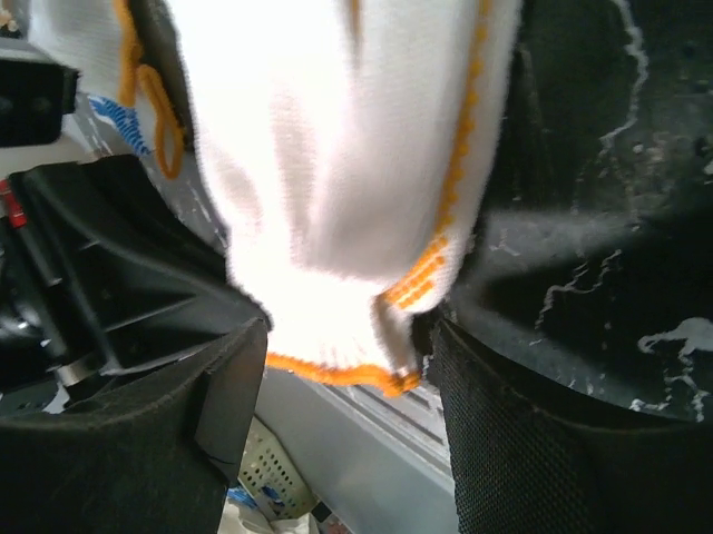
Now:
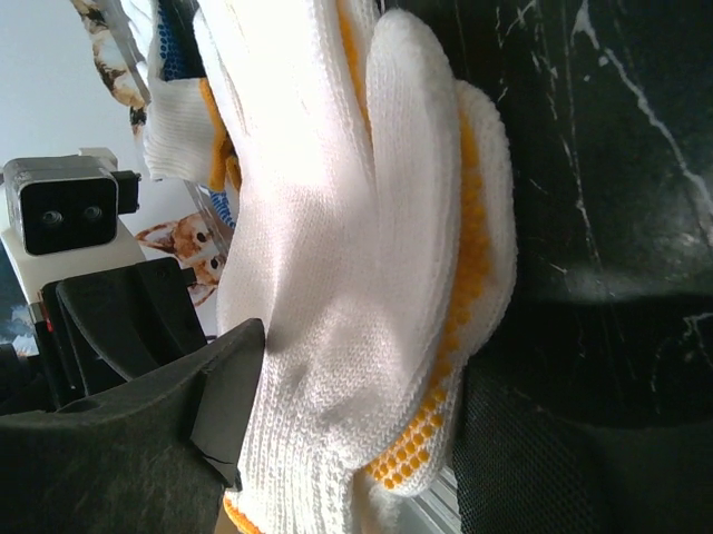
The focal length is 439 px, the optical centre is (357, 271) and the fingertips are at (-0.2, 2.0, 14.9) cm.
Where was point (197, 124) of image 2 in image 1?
[100, 23]
